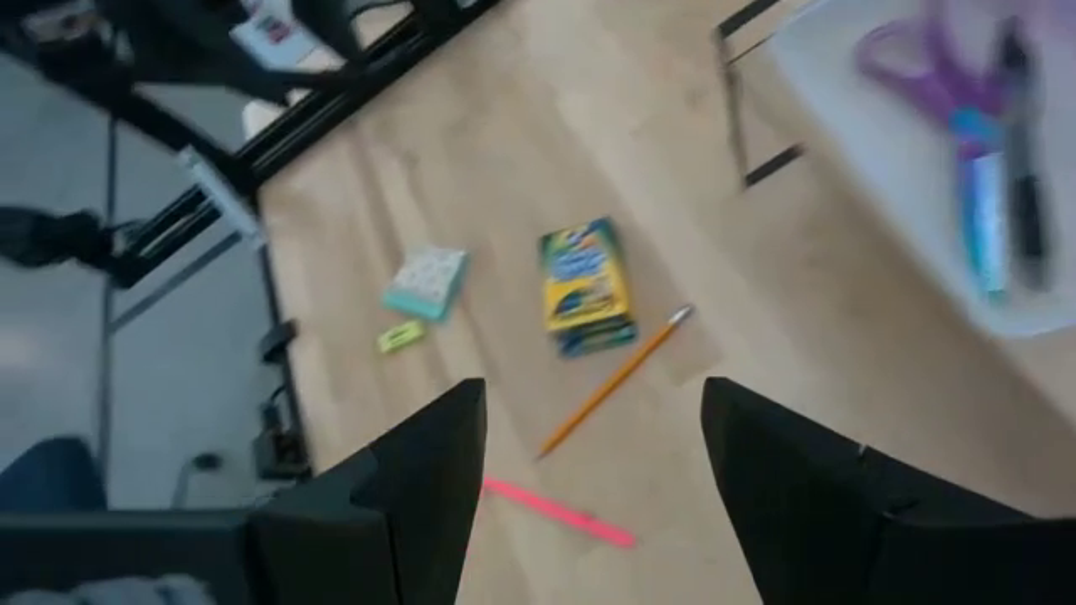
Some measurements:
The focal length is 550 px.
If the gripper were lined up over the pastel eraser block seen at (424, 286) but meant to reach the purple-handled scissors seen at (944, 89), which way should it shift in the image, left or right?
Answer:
right
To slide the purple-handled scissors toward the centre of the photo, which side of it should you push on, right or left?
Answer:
right
